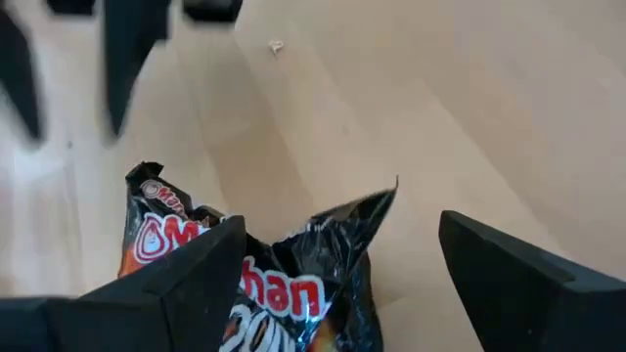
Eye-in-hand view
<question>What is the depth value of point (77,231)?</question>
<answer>~7.3 inches</answer>
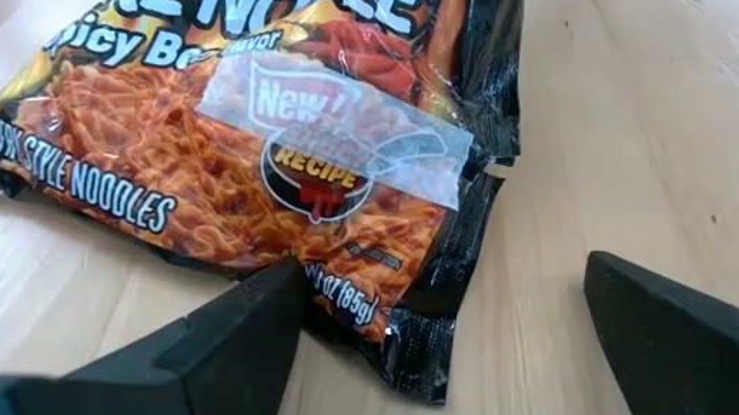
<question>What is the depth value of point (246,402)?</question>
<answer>~3.0 inches</answer>
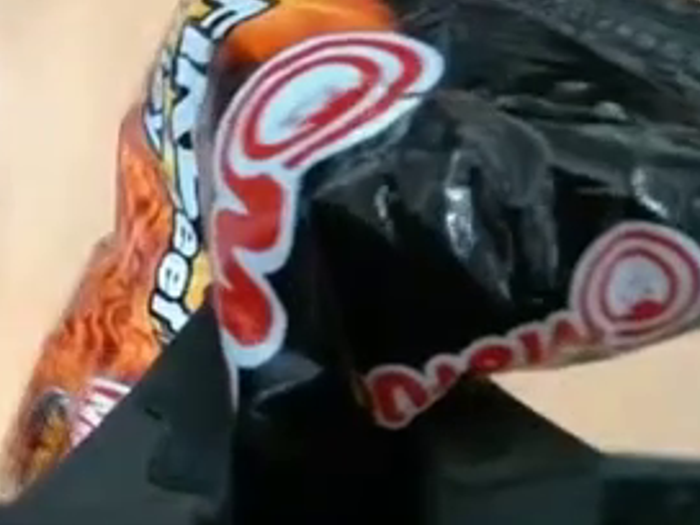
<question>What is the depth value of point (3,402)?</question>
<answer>~8.1 inches</answer>
